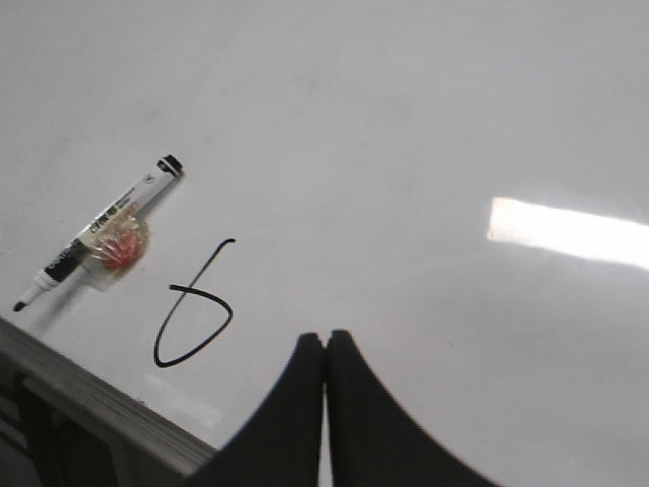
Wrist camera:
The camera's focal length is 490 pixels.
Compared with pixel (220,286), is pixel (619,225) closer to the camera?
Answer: Yes.
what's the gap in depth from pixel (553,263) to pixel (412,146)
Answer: Approximately 0.055 m.
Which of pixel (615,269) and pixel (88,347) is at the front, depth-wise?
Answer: Pixel (615,269).
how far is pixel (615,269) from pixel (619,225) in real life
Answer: Approximately 0.022 m.
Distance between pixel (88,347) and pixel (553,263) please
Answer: Approximately 0.278 m.
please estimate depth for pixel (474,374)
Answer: Approximately 0.233 m.
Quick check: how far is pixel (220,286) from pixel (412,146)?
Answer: Approximately 0.143 m.
